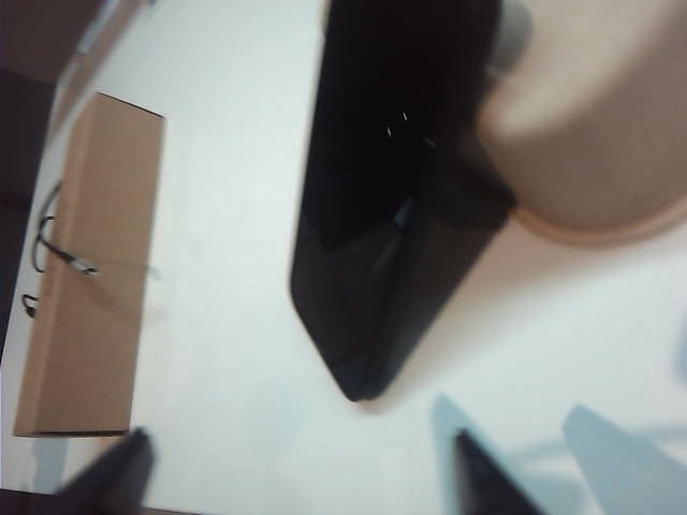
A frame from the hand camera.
| dist point (258,173) to point (275,108) (m) | 0.045 |
| which nearer point (132,341) or point (436,72) | point (436,72) |
| distance between point (234,117) and point (436,72) (m) | 0.271 |
| sensor-to-point (280,280) distance (m) | 0.280 |
| depth of point (275,108) (m) | 0.330 |
| larger camera distance point (258,173) or point (626,329) | point (258,173) |
| point (234,117) depth value (m) | 0.374 |
